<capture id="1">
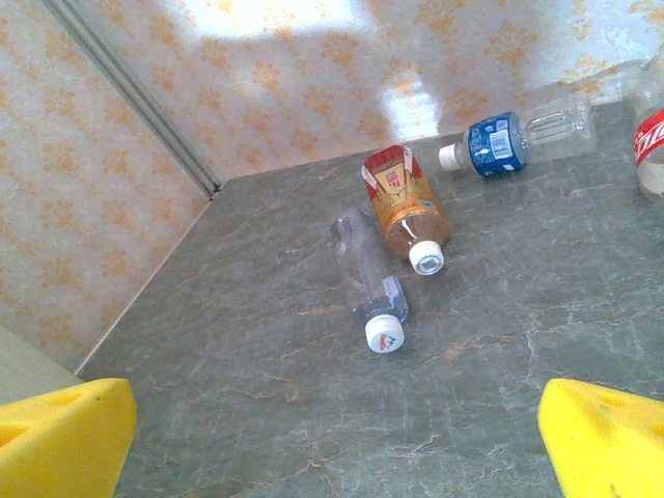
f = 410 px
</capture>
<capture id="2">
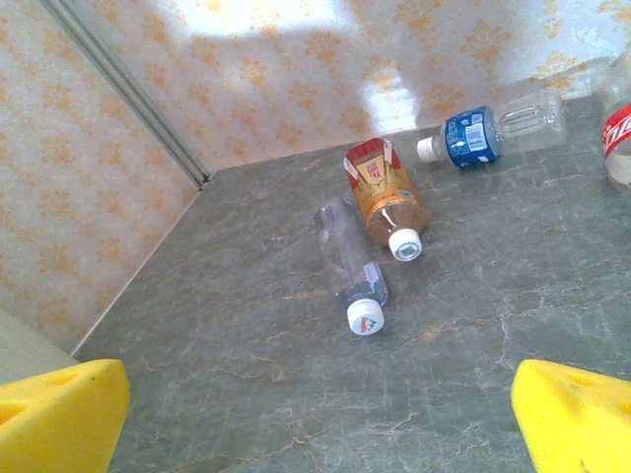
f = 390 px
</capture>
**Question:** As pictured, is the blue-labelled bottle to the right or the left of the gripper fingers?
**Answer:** right

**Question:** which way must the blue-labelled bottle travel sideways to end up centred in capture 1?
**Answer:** left

